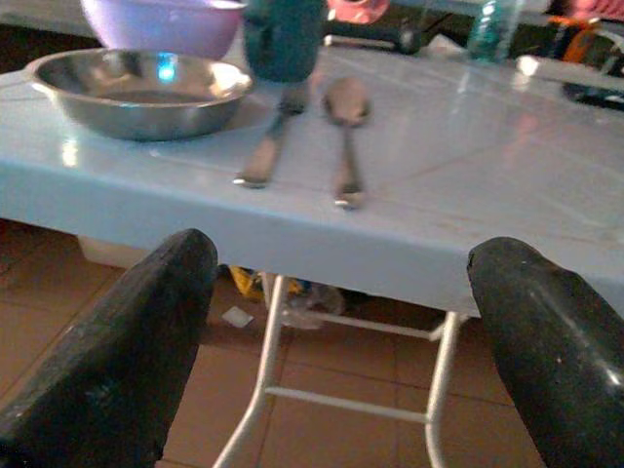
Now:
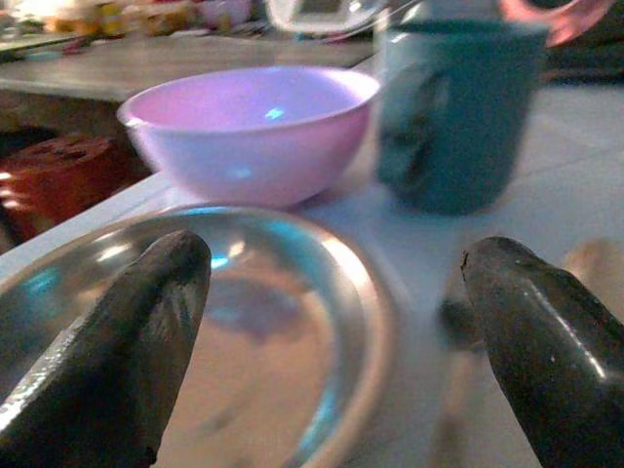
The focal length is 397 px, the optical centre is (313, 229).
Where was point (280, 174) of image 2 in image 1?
[189, 42]
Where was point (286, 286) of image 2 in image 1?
[200, 89]
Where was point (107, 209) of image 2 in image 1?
hidden
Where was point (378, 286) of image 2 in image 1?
[249, 77]
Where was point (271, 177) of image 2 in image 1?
[184, 44]
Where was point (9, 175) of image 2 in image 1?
out of view
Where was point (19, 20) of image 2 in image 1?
out of view
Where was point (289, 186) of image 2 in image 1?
[193, 53]
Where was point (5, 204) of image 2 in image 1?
out of view
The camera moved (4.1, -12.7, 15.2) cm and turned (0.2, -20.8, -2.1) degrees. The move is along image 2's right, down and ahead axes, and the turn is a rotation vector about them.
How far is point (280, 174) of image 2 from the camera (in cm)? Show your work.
Same point in image 1: (189, 42)
Lens distortion: small
With the camera's turn undone = (189, 42) rotated by (-0.2, 20.8, 2.1) degrees = (344, 50)
Shift in y = 50 - 174 = -124 px
Pixels from centre = 50 - 229 = -179 px
Depth = (focal length * move down - pixels from centre * move ahead) / shift = (397 * (-12.7) - (-179) * 15.2) / (-124) = (-5041.9 - (-2720.8)) / (-124) = -2321.1 / (-124) = 18.7 cm
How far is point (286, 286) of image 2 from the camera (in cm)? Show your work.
Same point in image 1: (200, 89)
Lens distortion: small
With the camera's turn undone = (200, 89) rotated by (-0.2, 20.8, 2.1) degrees = (352, 94)
Shift in y = 94 - 286 = -192 px
Pixels from centre = 94 - 229 = -135 px
Depth = (focal length * move down - pixels from centre * move ahead) / shift = (397 * (-12.7) - (-135) * 15.2) / (-192) = (-5041.9 - (-2052)) / (-192) = -2989.9 / (-192) = 15.6 cm
